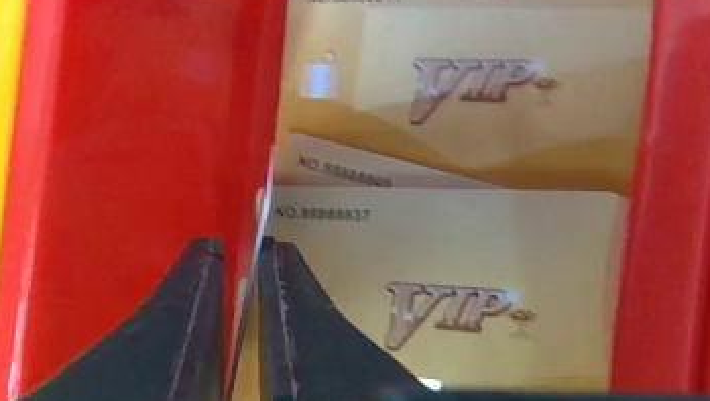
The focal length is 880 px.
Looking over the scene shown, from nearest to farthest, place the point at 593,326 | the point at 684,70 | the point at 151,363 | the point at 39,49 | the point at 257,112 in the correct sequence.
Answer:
the point at 151,363
the point at 684,70
the point at 39,49
the point at 593,326
the point at 257,112

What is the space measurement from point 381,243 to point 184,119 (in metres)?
0.055

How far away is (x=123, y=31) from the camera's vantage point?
17.5 cm

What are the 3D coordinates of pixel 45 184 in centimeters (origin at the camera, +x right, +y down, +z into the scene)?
(-5.9, -0.3, 16.0)

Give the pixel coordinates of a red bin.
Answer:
(139, 66)

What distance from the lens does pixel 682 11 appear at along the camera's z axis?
0.120 m

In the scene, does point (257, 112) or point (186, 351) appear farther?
point (257, 112)

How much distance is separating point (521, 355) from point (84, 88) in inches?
4.28

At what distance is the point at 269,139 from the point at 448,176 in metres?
0.048

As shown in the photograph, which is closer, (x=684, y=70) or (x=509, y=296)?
(x=684, y=70)

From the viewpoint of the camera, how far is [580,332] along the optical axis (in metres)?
0.193

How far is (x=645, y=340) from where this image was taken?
4.74 inches

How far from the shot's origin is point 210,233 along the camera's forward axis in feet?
0.700

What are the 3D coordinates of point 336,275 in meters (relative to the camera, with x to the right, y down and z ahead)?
(-0.005, 0.018, 0.213)

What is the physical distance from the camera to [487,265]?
0.659 ft

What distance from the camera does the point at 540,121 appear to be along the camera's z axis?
20.0cm

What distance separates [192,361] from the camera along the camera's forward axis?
9.5 centimetres

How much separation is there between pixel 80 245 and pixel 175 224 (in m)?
0.032
